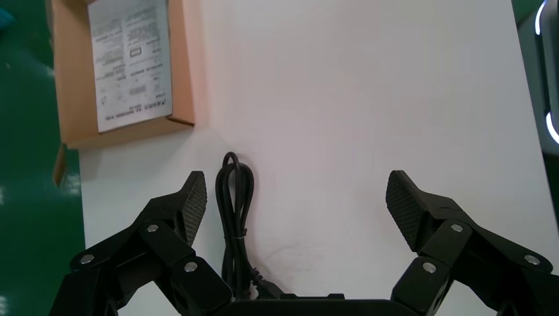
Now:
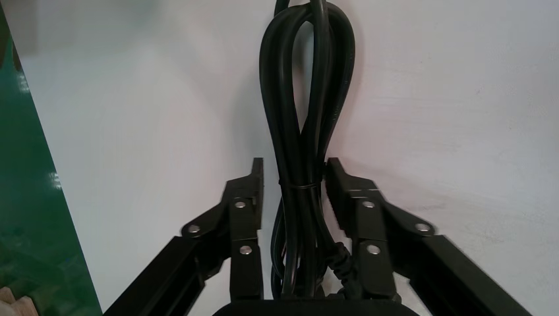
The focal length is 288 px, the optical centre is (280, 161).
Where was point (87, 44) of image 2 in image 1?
[137, 175]
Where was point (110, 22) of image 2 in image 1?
[152, 165]
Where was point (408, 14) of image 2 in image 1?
[284, 165]
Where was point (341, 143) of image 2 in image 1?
[264, 220]
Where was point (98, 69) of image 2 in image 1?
[141, 187]
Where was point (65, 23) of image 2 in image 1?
[126, 164]
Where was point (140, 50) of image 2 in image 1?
[167, 178]
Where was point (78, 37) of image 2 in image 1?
[132, 172]
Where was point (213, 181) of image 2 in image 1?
[201, 246]
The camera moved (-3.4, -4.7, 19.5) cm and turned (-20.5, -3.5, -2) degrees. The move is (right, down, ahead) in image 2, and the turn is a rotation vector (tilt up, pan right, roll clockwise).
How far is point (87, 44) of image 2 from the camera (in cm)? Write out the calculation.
In image 1: (137, 175)
Lens distortion: small
Corrected for the turn = (137, 175) rotated by (20.5, 3.5, 2) degrees = (153, 65)
Disparity in x = 153 - 87 = 66 px
Pixels from centre = 153 - 280 = -127 px
Depth = (focal length * move right - pixels from centre * move ahead) / disparity = (288 * (-3.4) - (-127) * 19.5) / 66 = (-979.2 - (-2476.5)) / 66 = 1497.3 / 66 = 22.7 cm
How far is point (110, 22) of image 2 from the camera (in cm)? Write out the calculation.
In image 1: (152, 165)
Lens distortion: small
Corrected for the turn = (152, 165) rotated by (20.5, 3.5, 2) degrees = (167, 55)
Disparity in x = 167 - 110 = 57 px
Pixels from centre = 167 - 280 = -113 px
Depth = (focal length * move right - pixels from centre * move ahead) / disparity = (288 * (-3.4) - (-113) * 19.5) / 57 = (-979.2 - (-2203.5)) / 57 = 1224.3 / 57 = 21.5 cm
